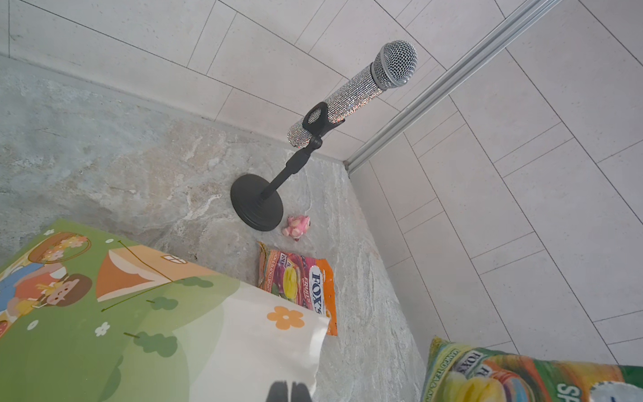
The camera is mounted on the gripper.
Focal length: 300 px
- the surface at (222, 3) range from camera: 47.2 cm
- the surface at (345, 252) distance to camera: 70.6 cm
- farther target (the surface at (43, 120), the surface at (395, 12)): the surface at (395, 12)
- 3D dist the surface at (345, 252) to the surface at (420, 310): 26.6 cm
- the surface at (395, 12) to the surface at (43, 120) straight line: 60.2 cm
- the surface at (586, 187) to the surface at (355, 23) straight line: 51.5 cm
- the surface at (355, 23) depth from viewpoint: 59.0 cm
